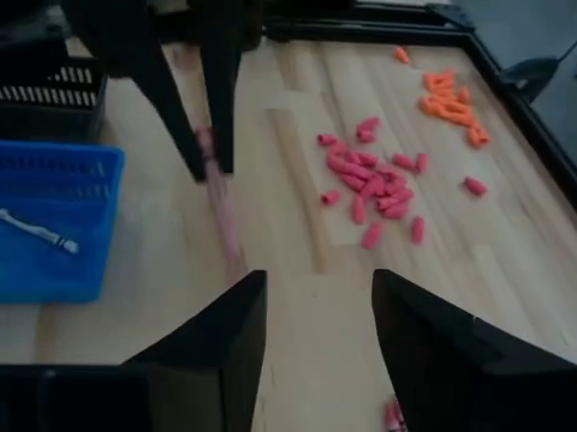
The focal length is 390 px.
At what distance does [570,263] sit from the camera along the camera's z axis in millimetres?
387

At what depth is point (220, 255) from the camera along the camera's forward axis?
324 mm

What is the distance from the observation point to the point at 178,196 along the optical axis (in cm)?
34.8

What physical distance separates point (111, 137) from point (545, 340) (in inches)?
17.05

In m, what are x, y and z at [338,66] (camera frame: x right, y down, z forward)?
(0.064, -0.191, 0.500)

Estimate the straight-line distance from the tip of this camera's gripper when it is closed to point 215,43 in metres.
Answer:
0.11

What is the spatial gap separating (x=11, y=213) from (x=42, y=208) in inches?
0.85

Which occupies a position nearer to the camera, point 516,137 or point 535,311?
point 535,311

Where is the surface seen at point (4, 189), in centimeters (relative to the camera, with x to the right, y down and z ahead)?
(-22.6, -2.1, 30.5)

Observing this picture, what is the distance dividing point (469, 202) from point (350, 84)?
201 mm

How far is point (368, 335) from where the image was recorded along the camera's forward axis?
1.012 ft

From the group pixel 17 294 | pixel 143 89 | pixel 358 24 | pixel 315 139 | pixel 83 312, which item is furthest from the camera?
pixel 358 24

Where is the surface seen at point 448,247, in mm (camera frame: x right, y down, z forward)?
(152, 30, 371)

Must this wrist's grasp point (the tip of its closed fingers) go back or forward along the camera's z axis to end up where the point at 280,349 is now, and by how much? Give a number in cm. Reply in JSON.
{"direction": "forward", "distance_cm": 18.0}

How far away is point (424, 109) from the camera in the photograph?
478 millimetres

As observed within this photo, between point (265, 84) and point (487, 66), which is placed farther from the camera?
point (487, 66)

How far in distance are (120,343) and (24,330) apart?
0.215 ft

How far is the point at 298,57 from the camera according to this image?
19.54 inches

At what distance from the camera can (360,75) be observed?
0.50 m

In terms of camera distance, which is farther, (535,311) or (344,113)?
(344,113)

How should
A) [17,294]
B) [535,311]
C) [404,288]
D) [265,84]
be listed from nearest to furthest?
1. [404,288]
2. [17,294]
3. [535,311]
4. [265,84]

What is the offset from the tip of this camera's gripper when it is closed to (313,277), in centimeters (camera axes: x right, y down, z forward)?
(1.1, 3.3, 21.8)

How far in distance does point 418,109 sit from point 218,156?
0.39 meters

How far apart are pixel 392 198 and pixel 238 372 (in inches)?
12.99

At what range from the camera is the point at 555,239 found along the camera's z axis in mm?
402

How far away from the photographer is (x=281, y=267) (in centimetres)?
32.8

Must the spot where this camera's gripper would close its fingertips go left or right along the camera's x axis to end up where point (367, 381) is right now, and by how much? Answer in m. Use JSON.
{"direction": "right", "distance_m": 0.049}
